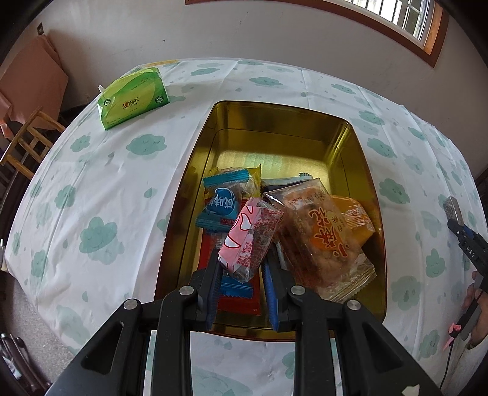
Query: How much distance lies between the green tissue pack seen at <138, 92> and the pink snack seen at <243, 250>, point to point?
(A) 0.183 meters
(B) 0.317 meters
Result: B
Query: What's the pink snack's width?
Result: 0.024 meters
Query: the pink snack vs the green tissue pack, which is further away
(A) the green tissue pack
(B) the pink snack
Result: A
